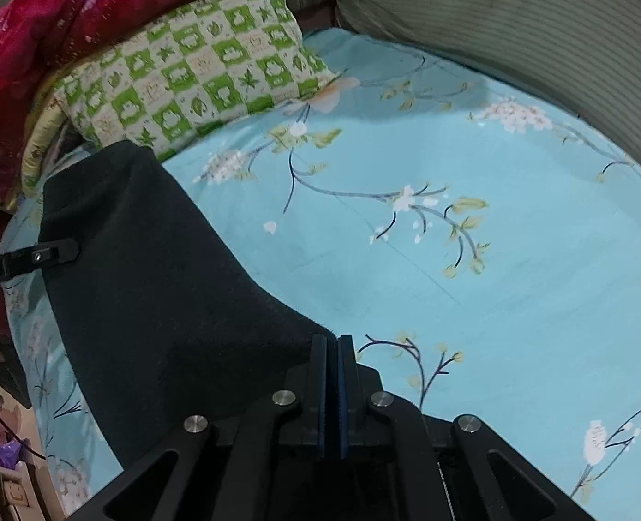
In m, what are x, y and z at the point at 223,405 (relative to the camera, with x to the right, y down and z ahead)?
(-0.053, 0.077, 0.132)

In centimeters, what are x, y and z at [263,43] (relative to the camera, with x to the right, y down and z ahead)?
(-7.4, -27.4, 27.5)

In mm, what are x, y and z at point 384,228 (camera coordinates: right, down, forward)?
(49, -25, 213)

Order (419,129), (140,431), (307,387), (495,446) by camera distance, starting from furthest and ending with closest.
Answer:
(419,129) → (140,431) → (307,387) → (495,446)

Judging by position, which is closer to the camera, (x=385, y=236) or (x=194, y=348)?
(x=194, y=348)

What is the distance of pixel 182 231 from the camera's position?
195mm

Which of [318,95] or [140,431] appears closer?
[140,431]

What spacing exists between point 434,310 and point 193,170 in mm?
266

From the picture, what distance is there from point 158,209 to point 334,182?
0.507 ft

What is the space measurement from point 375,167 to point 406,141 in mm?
45

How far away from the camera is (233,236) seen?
226 mm

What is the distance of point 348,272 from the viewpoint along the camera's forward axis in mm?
202

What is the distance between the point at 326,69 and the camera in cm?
32.5

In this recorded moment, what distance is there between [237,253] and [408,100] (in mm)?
247

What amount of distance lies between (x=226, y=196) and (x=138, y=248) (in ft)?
0.317

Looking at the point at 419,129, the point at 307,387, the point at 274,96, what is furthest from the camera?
the point at 274,96

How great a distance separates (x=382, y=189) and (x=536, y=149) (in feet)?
0.537

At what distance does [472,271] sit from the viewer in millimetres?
180

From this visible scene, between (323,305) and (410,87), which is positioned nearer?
(323,305)

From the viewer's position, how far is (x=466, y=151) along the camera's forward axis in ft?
0.737

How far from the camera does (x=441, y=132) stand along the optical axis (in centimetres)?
24.2

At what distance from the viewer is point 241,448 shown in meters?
0.055

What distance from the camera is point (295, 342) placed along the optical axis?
0.475 ft
